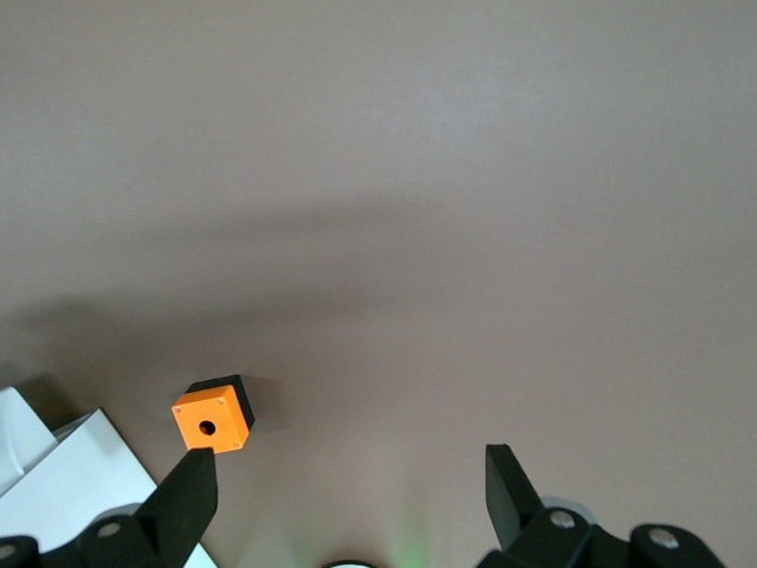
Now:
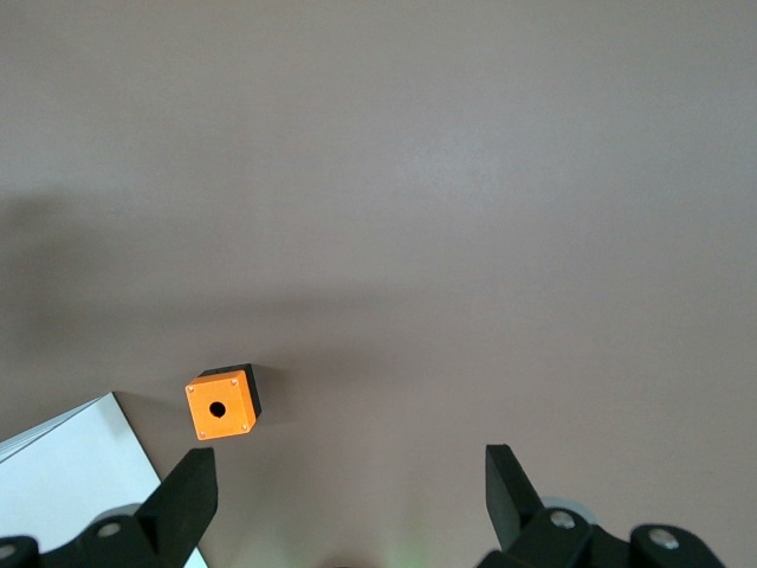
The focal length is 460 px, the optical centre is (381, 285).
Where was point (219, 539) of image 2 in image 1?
[224, 539]
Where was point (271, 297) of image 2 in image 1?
[255, 307]
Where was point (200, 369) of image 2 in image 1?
[188, 382]
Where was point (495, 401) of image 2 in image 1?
[496, 402]
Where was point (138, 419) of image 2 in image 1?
[131, 433]
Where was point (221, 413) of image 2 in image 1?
[212, 431]
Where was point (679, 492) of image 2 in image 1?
[686, 482]
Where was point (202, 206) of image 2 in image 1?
[172, 213]
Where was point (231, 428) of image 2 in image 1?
[223, 445]
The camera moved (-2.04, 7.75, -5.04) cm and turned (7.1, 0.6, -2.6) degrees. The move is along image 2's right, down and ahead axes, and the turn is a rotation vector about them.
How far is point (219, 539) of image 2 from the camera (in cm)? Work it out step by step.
Match in image 1: (224, 539)
Lens distortion: small
With the camera's turn undone = (224, 539) rotated by (-7.1, -0.6, 2.6) degrees = (192, 612)
Disparity in y = 612 - 539 = 73 px
Pixels from centre = 612 - 285 = 327 px
Depth = (focal length · move down - pixels from centre · move ahead) / disparity = (460 · 7.75 - 327 · (-5.04)) / 73 = (3565 - (-1648.08)) / 73 = 5213.08 / 73 = 71.4 cm
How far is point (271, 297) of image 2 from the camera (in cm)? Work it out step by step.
Match in image 1: (255, 307)
Lens distortion: small
With the camera's turn undone = (255, 307) rotated by (-7.1, -0.6, 2.6) degrees = (246, 359)
Disparity in y = 359 - 297 = 62 px
Pixels from centre = 359 - 285 = 74 px
Depth = (focal length · move down - pixels from centre · move ahead) / disparity = (460 · 7.75 - 74 · (-5.04)) / 62 = (3565 - (-372.96)) / 62 = 3937.96 / 62 = 63.5 cm
